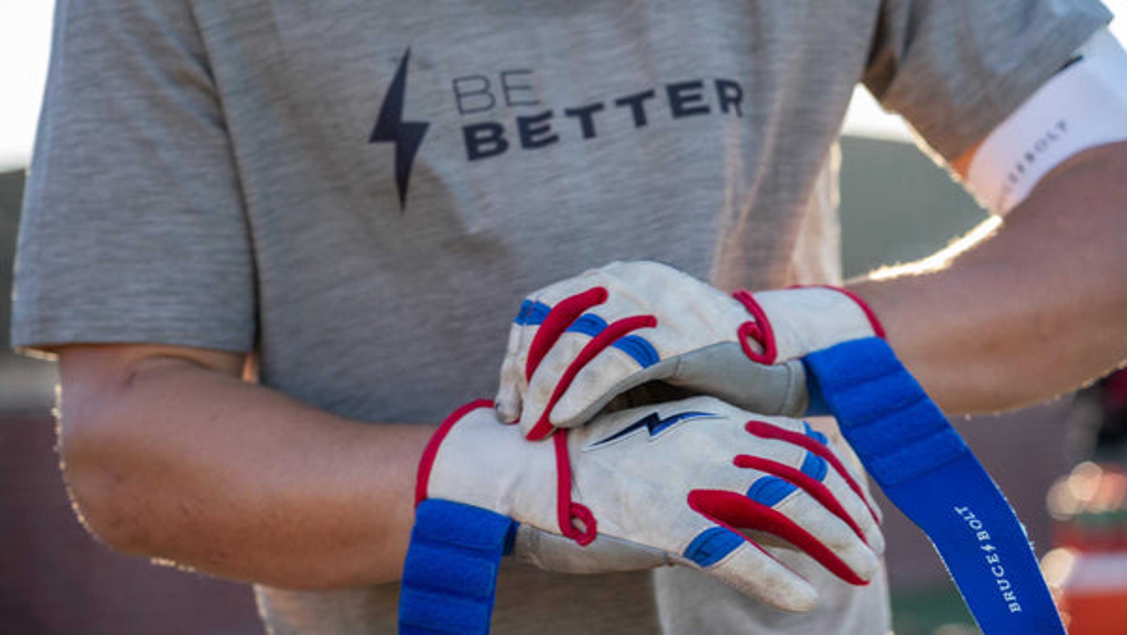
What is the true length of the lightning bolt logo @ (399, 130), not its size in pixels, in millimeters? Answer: It measures roughly 82 mm.
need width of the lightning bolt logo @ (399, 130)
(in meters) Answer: Close to 0.029 m.
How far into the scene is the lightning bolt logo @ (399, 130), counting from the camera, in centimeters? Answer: It's roughly 93.4 cm from the lens.
